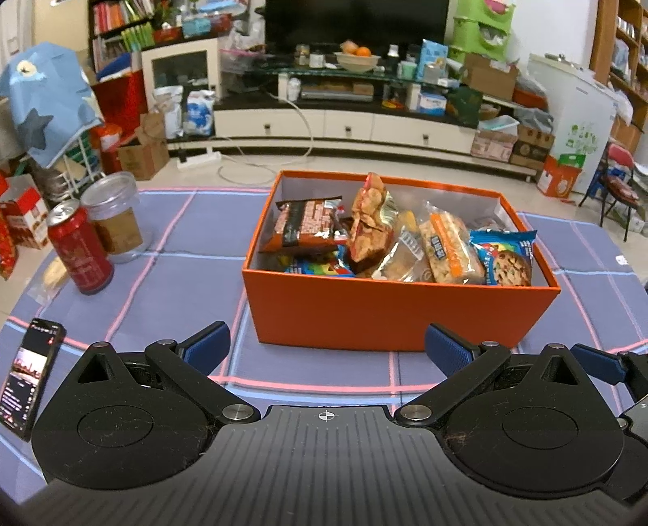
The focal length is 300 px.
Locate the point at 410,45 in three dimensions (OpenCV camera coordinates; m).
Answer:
(0.416, -1.096, 1.275)

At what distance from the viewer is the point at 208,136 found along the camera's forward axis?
1.451 m

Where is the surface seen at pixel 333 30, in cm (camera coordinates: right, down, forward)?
(1.1, -123.6, 134.7)

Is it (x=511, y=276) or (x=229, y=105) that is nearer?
(x=511, y=276)

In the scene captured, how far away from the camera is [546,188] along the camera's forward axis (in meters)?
1.498

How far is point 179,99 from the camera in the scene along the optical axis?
53.53 inches

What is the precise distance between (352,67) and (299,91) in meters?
0.301

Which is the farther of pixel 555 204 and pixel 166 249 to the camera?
pixel 555 204

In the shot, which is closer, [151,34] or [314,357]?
[314,357]

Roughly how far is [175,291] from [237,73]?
1507 millimetres

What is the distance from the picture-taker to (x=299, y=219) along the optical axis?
0.279 meters

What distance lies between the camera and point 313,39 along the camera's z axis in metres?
1.385

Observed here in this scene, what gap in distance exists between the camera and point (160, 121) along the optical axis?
1.337m

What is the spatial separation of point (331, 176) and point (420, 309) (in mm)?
192

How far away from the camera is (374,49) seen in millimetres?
1407

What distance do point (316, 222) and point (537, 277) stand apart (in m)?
0.236

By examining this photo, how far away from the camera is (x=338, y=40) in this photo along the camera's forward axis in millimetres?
1386

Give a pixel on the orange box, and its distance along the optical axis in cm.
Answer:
(400, 312), 24.4 cm
